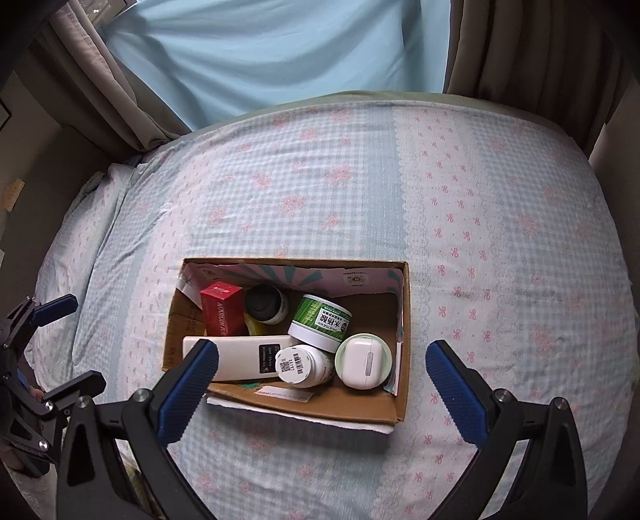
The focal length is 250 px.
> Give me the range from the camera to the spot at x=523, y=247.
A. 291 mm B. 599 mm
A. 291 mm
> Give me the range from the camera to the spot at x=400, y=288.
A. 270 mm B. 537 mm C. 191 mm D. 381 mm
A. 270 mm
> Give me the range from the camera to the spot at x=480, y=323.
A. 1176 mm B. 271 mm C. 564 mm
B. 271 mm
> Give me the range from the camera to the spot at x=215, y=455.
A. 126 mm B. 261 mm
B. 261 mm
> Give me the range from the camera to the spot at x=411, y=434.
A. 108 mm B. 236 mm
B. 236 mm
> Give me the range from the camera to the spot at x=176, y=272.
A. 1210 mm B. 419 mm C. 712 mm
B. 419 mm
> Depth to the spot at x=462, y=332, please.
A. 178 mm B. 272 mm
B. 272 mm
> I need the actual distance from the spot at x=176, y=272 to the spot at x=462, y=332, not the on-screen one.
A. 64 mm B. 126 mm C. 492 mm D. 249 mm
C. 492 mm
